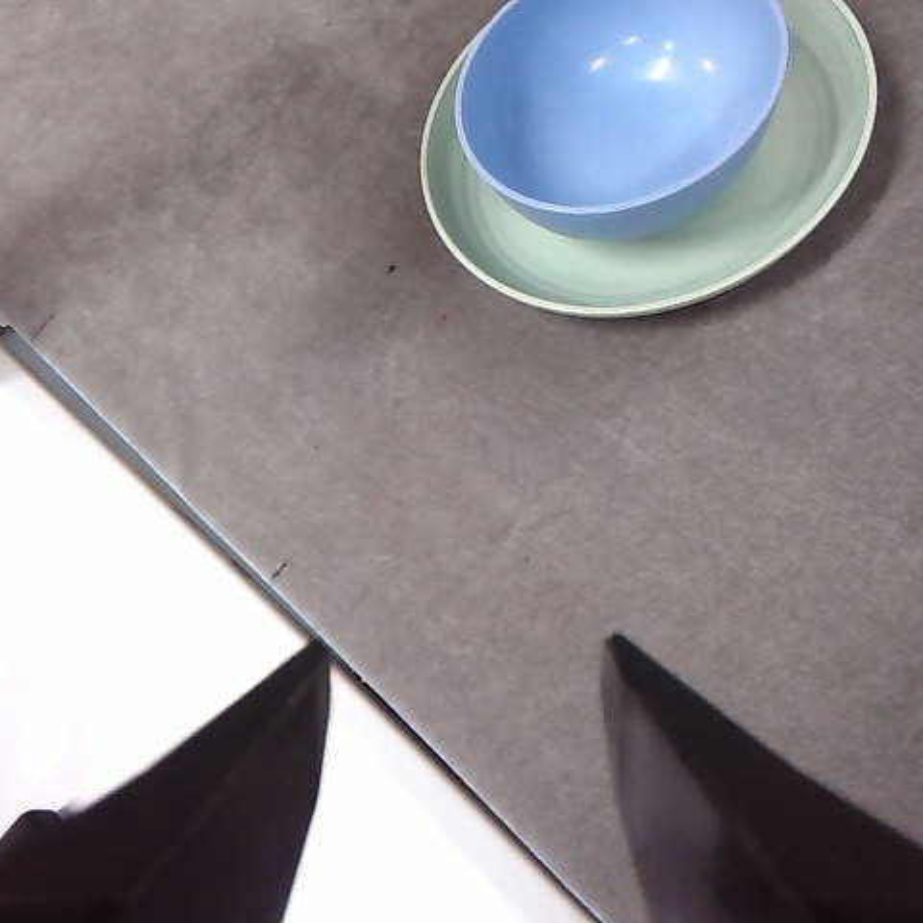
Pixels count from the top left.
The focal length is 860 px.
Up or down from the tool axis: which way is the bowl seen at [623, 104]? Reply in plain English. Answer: For pointing at the bowl seen at [623, 104], the required vertical shift in gripper coordinates is up.
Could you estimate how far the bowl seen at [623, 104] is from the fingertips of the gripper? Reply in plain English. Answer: Distance from the claw tips to the bowl is estimated at 357 millimetres.
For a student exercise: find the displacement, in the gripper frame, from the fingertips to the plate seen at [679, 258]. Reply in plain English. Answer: The fingertips will meet the plate after a gripper-frame move of 96 millimetres right, 16 millimetres up and 284 millimetres forward.
